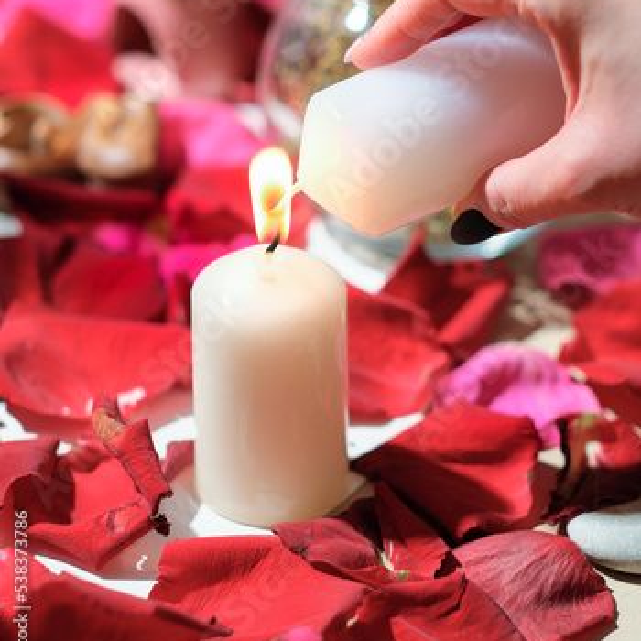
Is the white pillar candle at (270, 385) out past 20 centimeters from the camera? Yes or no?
Yes.

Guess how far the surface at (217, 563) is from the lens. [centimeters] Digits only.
45.4

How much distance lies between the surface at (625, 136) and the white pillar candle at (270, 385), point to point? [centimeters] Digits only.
11.8

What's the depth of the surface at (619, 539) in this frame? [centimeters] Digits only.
47.4

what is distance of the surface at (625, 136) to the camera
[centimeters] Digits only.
44.0

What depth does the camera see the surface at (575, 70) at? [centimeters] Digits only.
44.9

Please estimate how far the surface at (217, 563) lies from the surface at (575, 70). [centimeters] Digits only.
16.0

